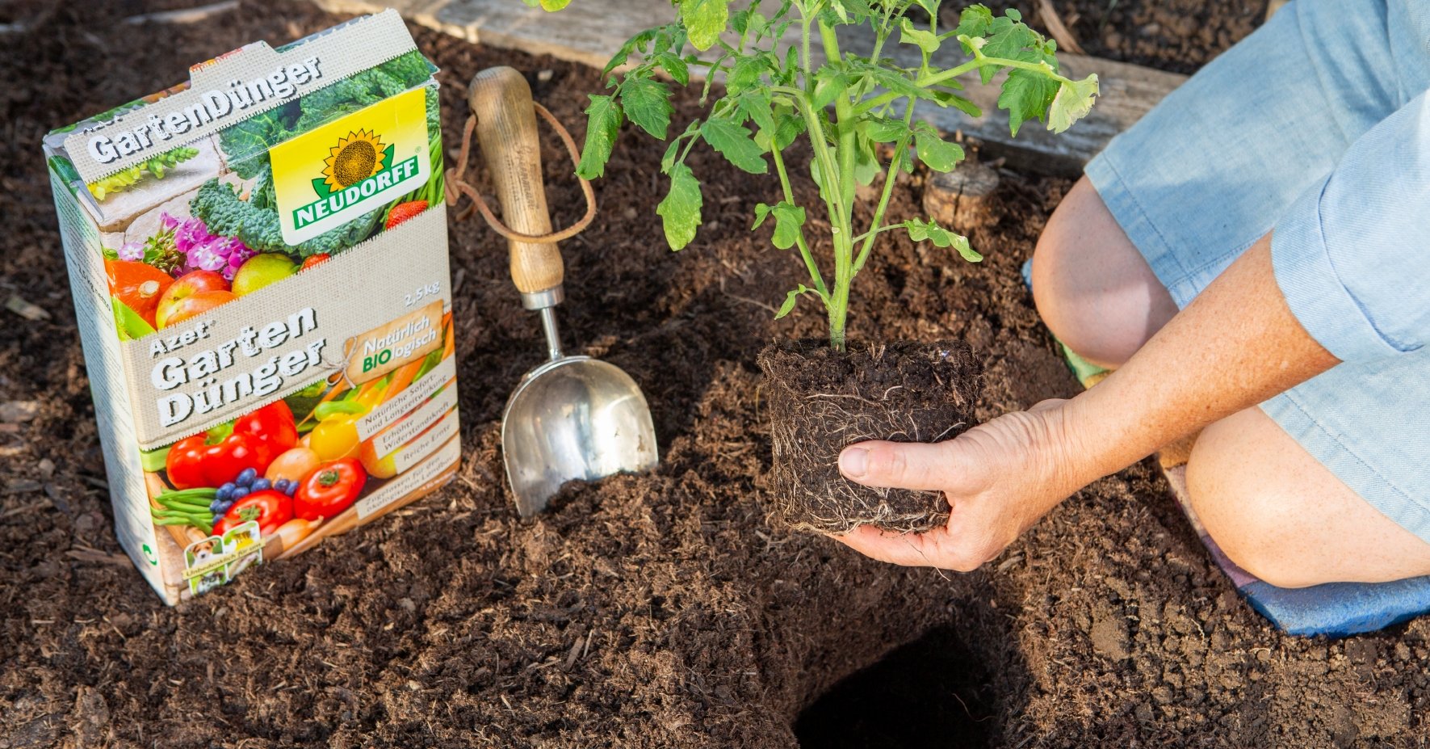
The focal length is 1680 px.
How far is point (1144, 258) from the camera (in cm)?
94.6
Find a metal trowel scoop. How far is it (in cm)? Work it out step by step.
Position in the image: (558, 389)
Edge pixels: (493, 68), (584, 476)
Size in the image = sqrt((584 - 493)^2 + (476 - 68)^2) = 418 px
True size: about 21.9 cm
Depth = focal length * true size / size in the image = 1680 * 21.9 / 418 = 88.0 cm
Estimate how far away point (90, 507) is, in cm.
88.3
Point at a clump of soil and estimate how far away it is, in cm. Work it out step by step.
Position in the image: (860, 414)
Edge pixels: (771, 491), (968, 348)
Size in the image = sqrt((968 - 771)^2 + (491 - 348)^2) = 243 px
True size: about 11.3 cm
Depth = focal length * true size / size in the image = 1680 * 11.3 / 243 = 78.1 cm
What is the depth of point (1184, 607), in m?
0.844
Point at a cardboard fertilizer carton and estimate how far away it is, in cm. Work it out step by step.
Position in the image: (263, 298)
Edge pixels: (224, 582), (293, 44)
Size in the image = sqrt((293 - 224)^2 + (582 - 44)^2) = 542 px
True size: about 24.3 cm
Depth = focal length * true size / size in the image = 1680 * 24.3 / 542 = 75.3 cm
